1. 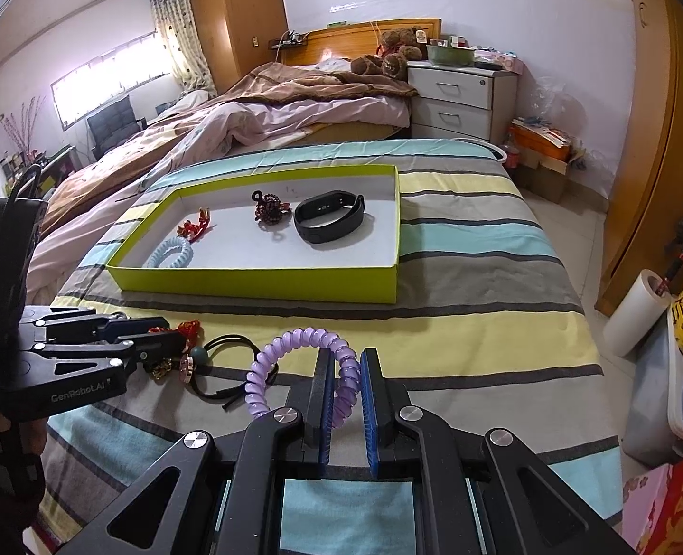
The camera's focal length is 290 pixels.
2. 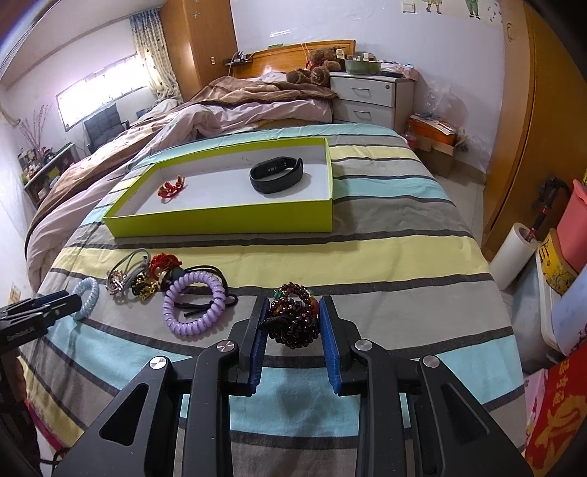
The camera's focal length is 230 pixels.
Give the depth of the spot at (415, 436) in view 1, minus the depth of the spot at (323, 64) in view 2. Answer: -101.4 cm.
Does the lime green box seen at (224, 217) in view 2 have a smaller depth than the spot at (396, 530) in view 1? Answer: Nope.
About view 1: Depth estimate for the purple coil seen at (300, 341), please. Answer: Approx. 13.5 cm.
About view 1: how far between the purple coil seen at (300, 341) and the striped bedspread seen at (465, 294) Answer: Approx. 12.1 cm.
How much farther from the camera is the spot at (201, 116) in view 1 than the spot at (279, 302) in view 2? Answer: 120.7 cm.
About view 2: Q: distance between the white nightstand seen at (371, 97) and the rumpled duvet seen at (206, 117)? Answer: Approx. 84.0 cm.
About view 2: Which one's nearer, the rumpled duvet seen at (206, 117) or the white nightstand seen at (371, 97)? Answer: The rumpled duvet.
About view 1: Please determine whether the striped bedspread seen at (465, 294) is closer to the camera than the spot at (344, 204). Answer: Yep.
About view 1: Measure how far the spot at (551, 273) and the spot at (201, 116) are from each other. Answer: Approx. 173.0 cm.
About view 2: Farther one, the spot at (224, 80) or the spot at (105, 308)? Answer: The spot at (224, 80).
